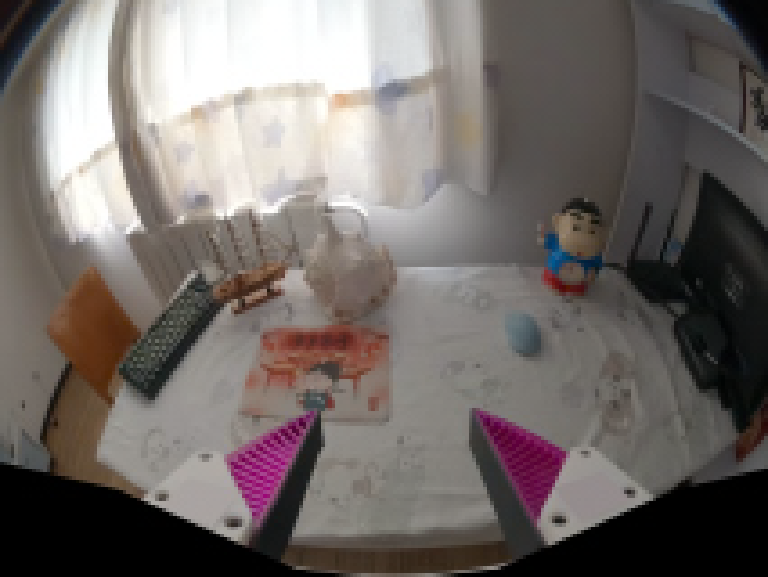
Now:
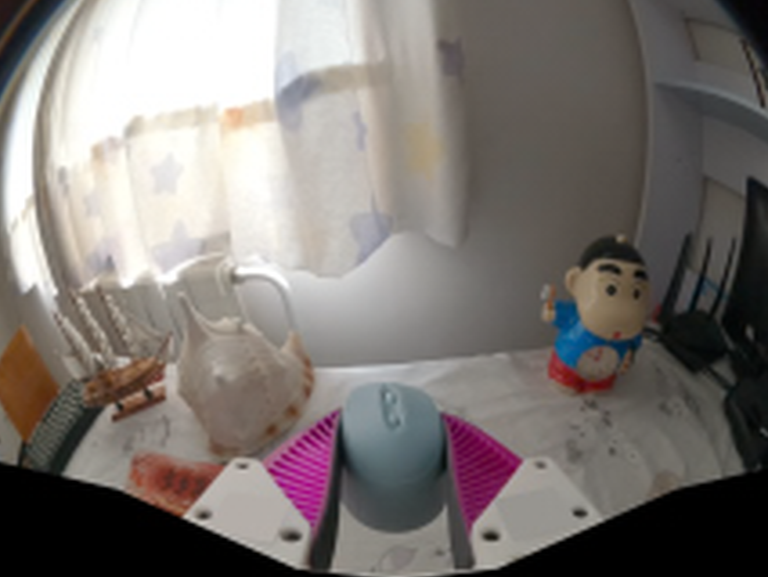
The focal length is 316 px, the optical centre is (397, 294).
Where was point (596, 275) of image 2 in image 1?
[568, 219]
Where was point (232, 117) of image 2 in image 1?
[339, 99]
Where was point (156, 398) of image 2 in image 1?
[275, 293]
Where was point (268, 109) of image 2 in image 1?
[365, 96]
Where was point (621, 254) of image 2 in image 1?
[586, 208]
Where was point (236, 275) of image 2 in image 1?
[328, 207]
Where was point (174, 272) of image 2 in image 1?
[276, 205]
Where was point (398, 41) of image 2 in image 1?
[454, 53]
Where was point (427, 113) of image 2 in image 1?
[473, 108]
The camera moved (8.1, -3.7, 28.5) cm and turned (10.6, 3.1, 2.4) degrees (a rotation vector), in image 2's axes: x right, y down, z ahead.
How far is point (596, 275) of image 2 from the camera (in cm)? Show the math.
Same point in image 1: (568, 219)
Lens distortion: too large to triangulate
Depth: about 31.5 cm
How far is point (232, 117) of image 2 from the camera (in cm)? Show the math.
Same point in image 1: (339, 99)
Lens distortion: too large to triangulate
Depth: about 39.9 cm
